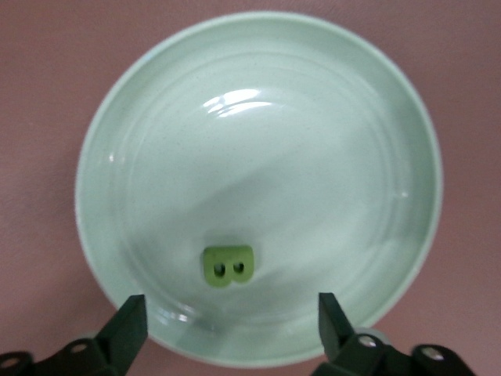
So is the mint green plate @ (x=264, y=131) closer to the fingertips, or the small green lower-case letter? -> The answer is the small green lower-case letter.
